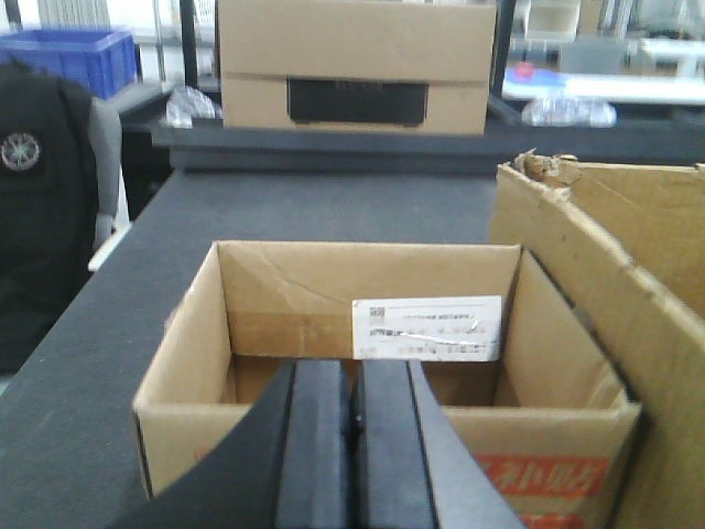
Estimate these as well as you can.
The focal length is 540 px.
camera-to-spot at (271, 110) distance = 95.9 centimetres.
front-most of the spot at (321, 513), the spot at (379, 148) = The spot at (321, 513).
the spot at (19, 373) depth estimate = 45.9 centimetres.
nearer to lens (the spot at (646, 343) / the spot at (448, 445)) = The spot at (448, 445).
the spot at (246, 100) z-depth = 95.6 centimetres.
